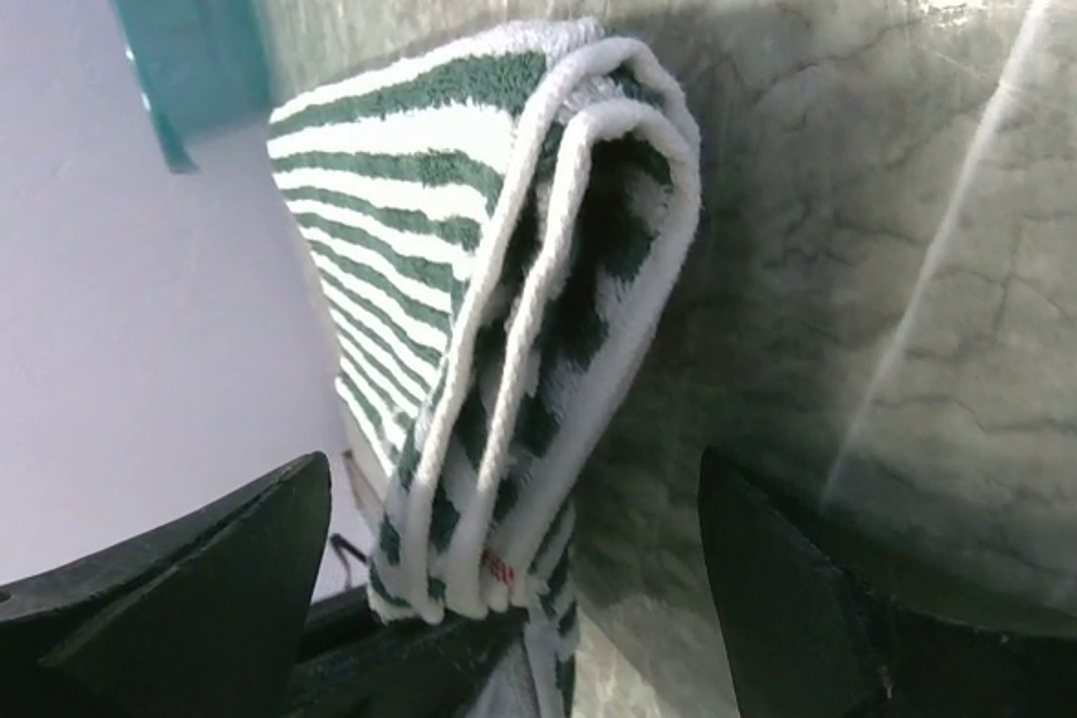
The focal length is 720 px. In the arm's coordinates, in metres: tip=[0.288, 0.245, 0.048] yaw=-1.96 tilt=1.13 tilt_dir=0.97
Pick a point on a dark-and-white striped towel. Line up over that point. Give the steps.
Dark-and-white striped towel: at (533, 304)
Going straight down, the gripper lands at: (665, 420)
Error right in the image ≈ 0.017 m, after correcting for the viewing angle (in raw pixels, the point is left of the landing spot)
Error up in the image ≈ 0.053 m
Image right, in the arm's axes = (cos(yaw), sin(yaw)) = (cos(-1.96), sin(-1.96)) = (-0.379, -0.925)
Image up, in the arm's axes = (-sin(yaw), cos(yaw)) = (0.925, -0.379)
Move = error right × image right + error up × image up = 0.017 × (-0.379, -0.925) + 0.053 × (0.925, -0.379) = (0.043, -0.036) m
Target = tip + move = (0.288, 0.245) + (0.043, -0.036) = (0.331, 0.209) m
Distance to move = √(0.043² + (-0.036)²) = 0.056 m
Lined up already (within 0.02 m)? 0.056 ≥ 0.02, so no
